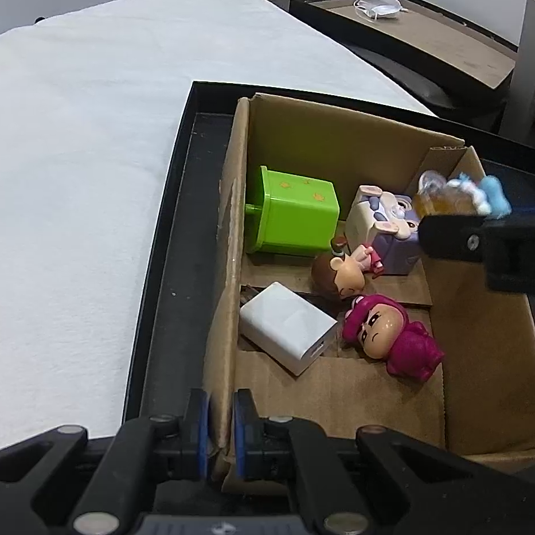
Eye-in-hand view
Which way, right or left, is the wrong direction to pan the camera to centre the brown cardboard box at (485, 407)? Left
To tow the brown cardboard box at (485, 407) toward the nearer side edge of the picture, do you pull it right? Yes
